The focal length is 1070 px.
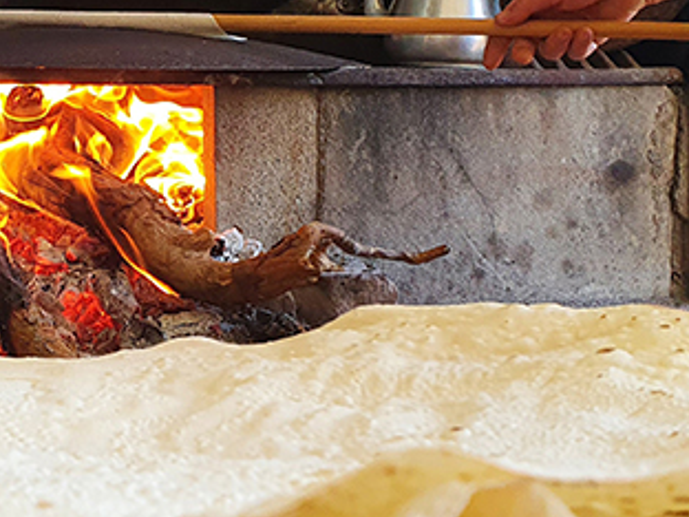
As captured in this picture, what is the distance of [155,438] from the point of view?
0.46 m

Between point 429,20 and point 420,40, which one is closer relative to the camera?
point 429,20

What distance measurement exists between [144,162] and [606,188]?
128 centimetres

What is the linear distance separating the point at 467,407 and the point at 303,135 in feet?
7.54

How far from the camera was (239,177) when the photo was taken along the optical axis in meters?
2.74

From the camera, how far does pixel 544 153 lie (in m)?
3.00

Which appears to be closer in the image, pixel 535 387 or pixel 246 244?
pixel 535 387

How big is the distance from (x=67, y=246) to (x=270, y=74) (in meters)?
0.71

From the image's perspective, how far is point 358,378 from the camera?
558 millimetres

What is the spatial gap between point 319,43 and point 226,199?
25.2 inches

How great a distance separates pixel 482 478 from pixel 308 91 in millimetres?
2443

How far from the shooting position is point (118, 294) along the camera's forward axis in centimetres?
267

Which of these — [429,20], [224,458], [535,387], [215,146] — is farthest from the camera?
[215,146]

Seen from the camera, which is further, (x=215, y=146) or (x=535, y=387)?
(x=215, y=146)

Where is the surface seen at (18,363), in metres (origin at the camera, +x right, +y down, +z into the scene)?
(-0.19, 0.06, 0.60)

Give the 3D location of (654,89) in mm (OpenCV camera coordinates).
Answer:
(838, -465, 3084)

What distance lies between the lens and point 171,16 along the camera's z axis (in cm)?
167

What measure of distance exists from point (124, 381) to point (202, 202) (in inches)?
92.2

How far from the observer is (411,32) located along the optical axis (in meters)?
1.67

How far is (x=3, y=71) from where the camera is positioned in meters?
2.28

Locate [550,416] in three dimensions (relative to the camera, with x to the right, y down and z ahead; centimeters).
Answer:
(9, 7, 48)

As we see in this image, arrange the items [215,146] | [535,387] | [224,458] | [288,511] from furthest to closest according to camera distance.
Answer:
[215,146], [535,387], [224,458], [288,511]

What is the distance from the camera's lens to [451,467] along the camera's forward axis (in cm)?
35
